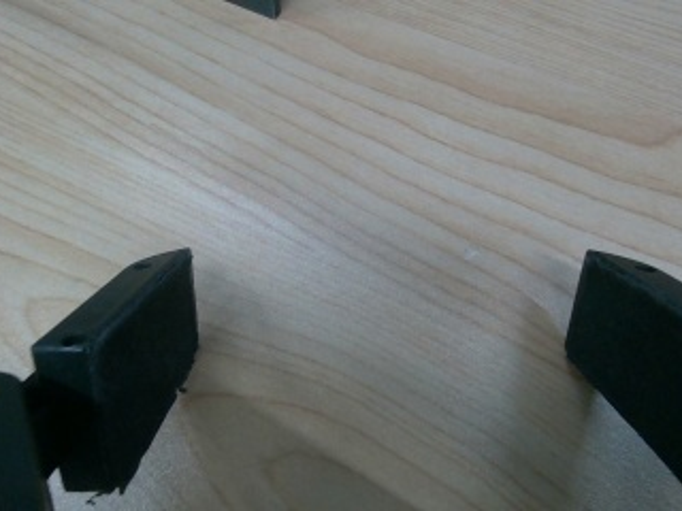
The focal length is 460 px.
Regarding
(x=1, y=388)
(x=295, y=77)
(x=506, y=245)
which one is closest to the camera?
(x=1, y=388)

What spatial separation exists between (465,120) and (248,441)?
0.101 m

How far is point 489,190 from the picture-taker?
0.395ft

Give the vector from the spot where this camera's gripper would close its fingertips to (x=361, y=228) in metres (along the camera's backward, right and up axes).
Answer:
(-0.003, -0.003, 0.013)

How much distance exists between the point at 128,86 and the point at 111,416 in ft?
0.363

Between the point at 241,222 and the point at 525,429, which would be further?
the point at 241,222

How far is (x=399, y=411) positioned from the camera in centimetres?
9.6

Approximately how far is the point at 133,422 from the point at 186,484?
30 mm

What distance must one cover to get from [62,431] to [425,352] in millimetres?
69

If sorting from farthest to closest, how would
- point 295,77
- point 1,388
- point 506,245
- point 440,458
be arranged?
point 295,77, point 506,245, point 440,458, point 1,388

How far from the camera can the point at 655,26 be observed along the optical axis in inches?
5.89

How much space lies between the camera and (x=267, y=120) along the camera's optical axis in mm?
132

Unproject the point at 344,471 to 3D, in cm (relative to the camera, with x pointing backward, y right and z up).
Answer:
(-9.1, 0.1, -4.3)

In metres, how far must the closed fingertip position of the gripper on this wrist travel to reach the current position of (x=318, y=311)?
0.016

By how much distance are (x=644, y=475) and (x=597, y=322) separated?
36 mm

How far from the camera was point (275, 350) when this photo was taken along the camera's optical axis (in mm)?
102

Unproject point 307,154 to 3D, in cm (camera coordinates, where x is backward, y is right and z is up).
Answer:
(-12.6, -0.9, 2.8)

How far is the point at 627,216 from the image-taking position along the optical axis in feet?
0.383

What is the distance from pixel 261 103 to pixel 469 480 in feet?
0.362

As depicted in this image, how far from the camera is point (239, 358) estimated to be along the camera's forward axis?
10.1cm

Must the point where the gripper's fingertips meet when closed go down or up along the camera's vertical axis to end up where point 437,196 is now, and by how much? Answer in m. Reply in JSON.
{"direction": "up", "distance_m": 0.022}

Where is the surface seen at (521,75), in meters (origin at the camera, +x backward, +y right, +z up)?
(-0.140, 0.054, 0.054)

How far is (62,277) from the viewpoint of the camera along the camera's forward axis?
110mm

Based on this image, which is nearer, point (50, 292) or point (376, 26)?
point (50, 292)

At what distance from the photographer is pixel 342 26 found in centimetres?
15.0

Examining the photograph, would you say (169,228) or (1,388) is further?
(169,228)

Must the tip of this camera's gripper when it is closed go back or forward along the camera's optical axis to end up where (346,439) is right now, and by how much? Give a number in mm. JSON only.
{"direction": "back", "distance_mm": 19}
